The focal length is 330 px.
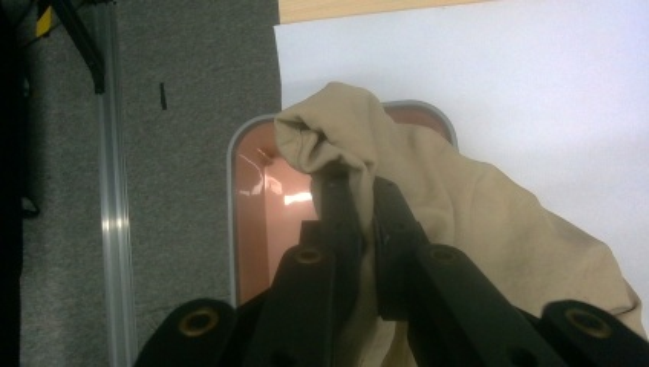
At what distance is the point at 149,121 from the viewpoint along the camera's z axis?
1111 mm

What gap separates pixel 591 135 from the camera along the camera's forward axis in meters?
0.356

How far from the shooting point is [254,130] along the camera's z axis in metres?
0.299

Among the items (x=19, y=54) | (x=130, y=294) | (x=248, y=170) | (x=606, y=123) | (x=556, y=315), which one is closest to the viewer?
(x=556, y=315)

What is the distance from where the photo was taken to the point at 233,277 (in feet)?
0.870

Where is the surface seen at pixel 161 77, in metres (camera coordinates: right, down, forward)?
(-0.555, -0.363, 1.131)

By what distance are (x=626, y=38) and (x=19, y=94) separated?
1.571 m

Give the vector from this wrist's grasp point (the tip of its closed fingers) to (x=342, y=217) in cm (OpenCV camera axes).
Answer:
(-0.6, 0.3, -2.3)

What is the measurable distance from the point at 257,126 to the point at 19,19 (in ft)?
4.813

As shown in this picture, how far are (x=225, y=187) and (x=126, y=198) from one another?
0.331 m

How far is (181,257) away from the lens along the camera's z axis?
104.4 cm

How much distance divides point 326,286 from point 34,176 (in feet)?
4.690

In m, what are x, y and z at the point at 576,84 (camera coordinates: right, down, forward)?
(0.281, -0.109, 0.364)

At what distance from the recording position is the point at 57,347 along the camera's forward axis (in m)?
1.027

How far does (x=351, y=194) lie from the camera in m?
0.102

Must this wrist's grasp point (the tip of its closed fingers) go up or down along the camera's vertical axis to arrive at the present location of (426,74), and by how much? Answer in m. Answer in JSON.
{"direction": "up", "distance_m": 0.130}

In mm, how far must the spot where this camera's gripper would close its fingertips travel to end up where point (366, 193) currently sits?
10

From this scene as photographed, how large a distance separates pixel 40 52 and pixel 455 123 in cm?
146.2

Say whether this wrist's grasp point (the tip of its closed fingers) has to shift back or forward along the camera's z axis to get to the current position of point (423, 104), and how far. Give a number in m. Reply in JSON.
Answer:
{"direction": "forward", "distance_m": 0.166}

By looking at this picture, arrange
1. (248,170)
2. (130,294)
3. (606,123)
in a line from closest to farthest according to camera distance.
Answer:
(248,170) < (606,123) < (130,294)

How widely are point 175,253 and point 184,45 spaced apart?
27.94 inches

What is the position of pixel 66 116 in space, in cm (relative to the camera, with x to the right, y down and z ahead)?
(-88.1, -22.6, 112.9)

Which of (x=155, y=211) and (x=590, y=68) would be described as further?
(x=155, y=211)

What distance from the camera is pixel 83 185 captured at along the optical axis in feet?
3.580

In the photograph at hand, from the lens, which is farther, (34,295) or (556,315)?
(34,295)

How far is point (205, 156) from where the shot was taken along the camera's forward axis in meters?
1.088

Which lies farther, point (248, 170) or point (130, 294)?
point (130, 294)
